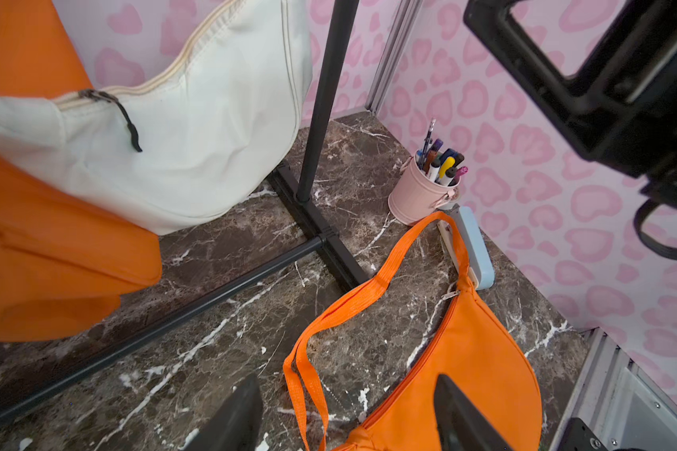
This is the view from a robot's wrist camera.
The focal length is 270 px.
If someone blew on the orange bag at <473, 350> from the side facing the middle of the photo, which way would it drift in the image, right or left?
right
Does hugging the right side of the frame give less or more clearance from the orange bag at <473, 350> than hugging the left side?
less
